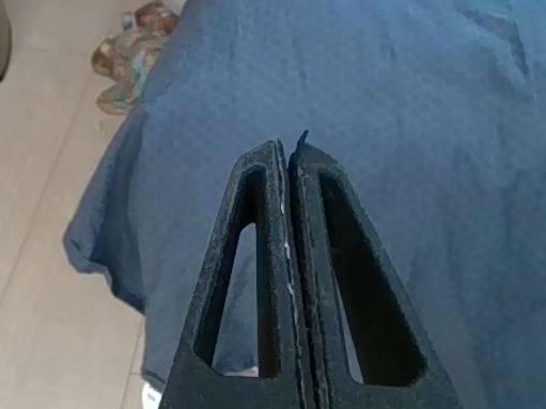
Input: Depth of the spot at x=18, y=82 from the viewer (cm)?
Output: 128.6 cm.
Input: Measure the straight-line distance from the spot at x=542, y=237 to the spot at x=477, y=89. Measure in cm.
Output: About 9.2 cm apart.
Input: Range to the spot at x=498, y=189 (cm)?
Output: It's roughly 39.0 cm from the lens.
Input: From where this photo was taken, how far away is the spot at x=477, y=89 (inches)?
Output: Around 15.5 in.
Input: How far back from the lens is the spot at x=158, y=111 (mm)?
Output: It's roughly 395 mm from the lens.
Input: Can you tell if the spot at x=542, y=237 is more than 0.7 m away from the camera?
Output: no
